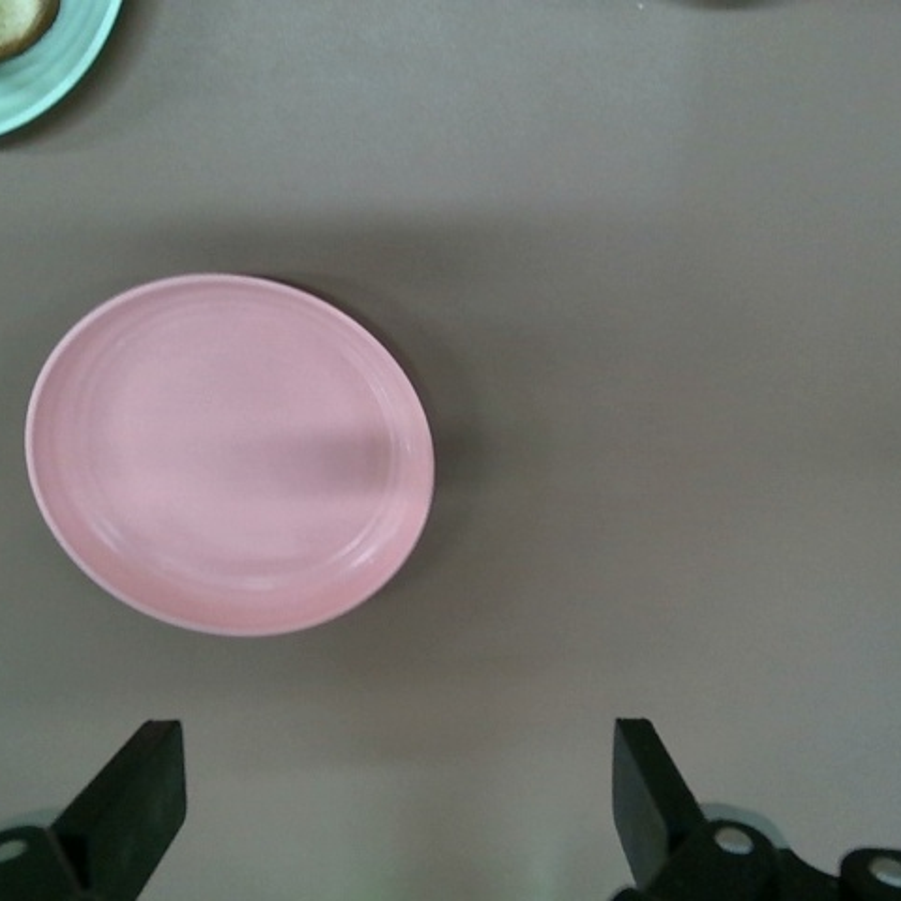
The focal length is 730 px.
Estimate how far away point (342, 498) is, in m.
0.394
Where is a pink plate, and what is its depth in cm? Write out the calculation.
Pixel: (229, 451)
Opposite edges: (27, 455), (432, 455)
Size in the image = 432 - 27 = 405 px
Actual size: about 19.7 cm
Depth = focal length * actual size / size in the image = 730 * 19.7 / 405 = 35.5 cm
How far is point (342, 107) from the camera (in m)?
0.321
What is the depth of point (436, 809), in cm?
51.2
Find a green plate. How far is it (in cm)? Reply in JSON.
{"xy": [30, 104], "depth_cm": 29.8}
